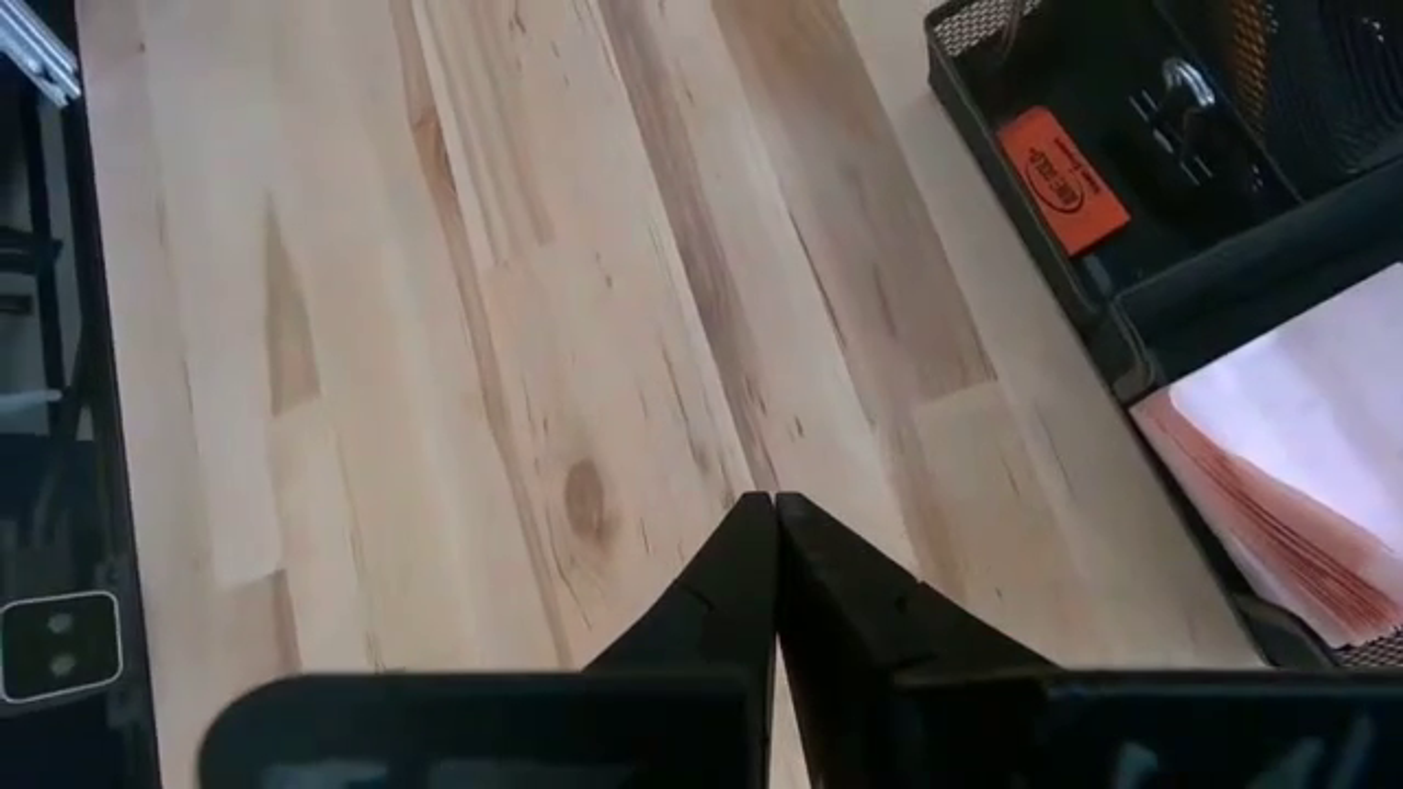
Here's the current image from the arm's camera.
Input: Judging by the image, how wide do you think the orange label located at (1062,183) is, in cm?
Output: 1.8 centimetres
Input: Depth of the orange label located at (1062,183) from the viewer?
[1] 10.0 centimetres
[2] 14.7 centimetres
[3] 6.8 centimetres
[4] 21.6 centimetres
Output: [4] 21.6 centimetres
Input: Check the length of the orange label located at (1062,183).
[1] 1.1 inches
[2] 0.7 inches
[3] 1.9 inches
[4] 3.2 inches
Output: [3] 1.9 inches
